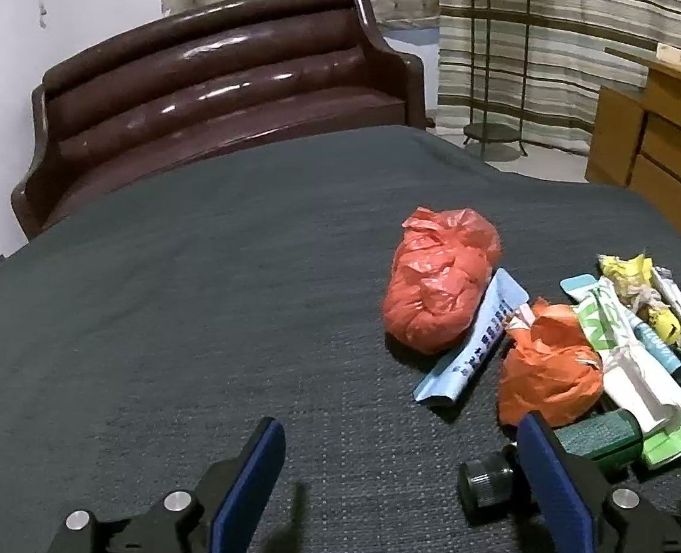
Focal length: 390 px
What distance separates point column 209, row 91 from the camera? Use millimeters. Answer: about 1630 millimeters
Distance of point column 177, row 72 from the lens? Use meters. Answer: about 1.581 meters
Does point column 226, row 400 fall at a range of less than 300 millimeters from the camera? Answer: yes
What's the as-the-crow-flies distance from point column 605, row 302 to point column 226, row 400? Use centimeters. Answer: about 17.3 centimeters
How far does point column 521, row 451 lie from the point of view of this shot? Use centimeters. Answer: about 9.3 centimeters
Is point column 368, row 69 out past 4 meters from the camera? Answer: no
